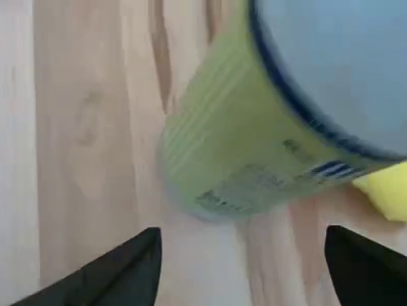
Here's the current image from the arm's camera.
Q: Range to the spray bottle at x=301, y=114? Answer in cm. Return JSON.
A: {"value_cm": 7.5}
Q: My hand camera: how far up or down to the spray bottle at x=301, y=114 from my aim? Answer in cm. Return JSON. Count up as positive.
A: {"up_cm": 4.4}
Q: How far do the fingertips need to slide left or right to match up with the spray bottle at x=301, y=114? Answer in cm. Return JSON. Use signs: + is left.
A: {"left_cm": -0.8}
